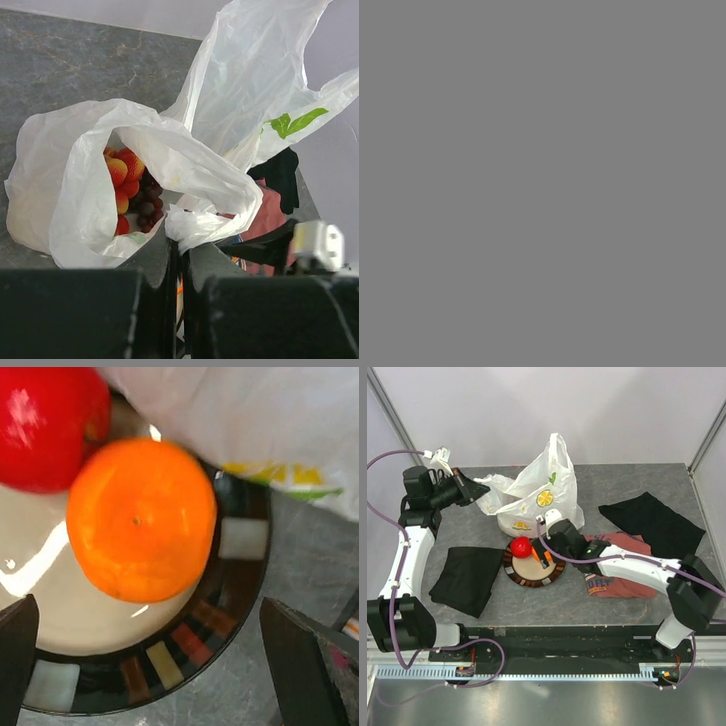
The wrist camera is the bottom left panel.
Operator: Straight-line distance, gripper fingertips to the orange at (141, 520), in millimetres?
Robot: The separation between the fingertips and the orange at (141, 520) measures 54 millimetres.
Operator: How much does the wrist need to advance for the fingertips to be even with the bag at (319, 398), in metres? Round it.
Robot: The fingertips would draw even with the bag at (319, 398) after a forward move of 0.06 metres.
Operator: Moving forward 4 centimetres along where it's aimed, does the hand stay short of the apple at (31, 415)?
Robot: yes
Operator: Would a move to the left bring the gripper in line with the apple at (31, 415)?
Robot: yes
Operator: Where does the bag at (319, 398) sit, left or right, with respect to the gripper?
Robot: Horizontally, the bag at (319, 398) is offset from the gripper to the right.
